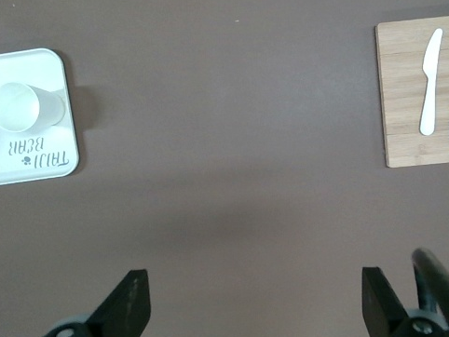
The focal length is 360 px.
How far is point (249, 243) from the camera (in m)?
0.624
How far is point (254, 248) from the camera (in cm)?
62.5
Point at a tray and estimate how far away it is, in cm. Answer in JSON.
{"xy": [31, 155], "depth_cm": 62.2}
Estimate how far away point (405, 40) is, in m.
0.584
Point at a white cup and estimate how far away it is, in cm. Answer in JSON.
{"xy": [22, 107], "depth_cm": 61.4}
